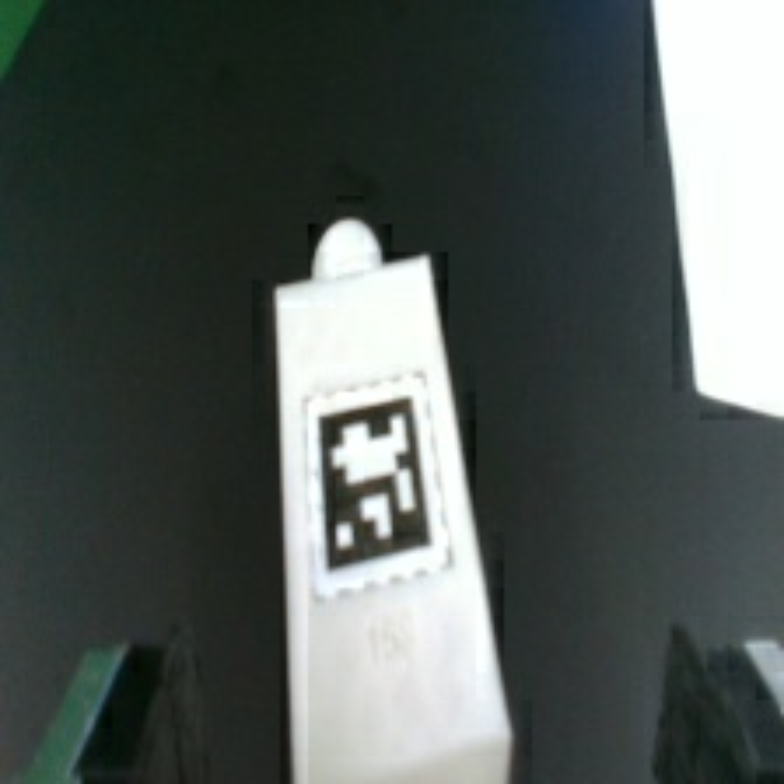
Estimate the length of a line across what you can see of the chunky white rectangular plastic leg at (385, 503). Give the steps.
Physical size: about 3.5 cm
Edges: (283, 507), (465, 500)
Apparent size = sqrt((465 - 283)^2 + (507 - 500)^2) = 182 px
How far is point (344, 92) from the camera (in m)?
0.20
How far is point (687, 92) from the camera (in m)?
0.20
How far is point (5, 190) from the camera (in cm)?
18.8
